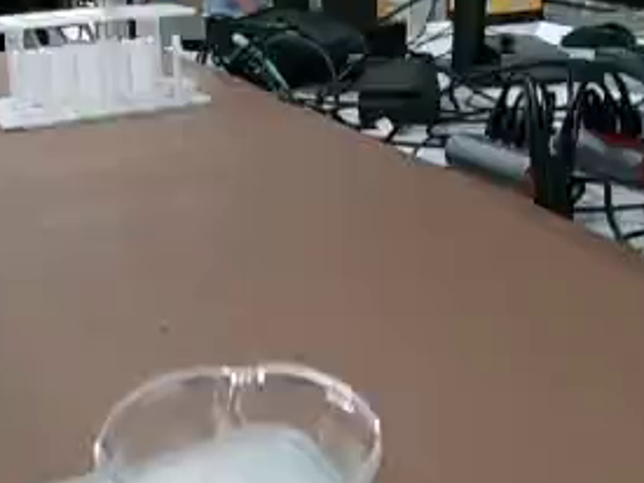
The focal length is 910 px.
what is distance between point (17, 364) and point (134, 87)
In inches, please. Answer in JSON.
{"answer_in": 21.4}
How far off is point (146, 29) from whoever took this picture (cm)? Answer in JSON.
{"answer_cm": 94.3}
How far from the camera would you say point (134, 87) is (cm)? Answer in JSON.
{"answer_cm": 93.5}
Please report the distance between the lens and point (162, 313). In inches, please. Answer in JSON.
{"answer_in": 19.5}
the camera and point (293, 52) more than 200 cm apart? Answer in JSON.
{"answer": false}
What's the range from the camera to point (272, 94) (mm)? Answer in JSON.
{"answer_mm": 1001}
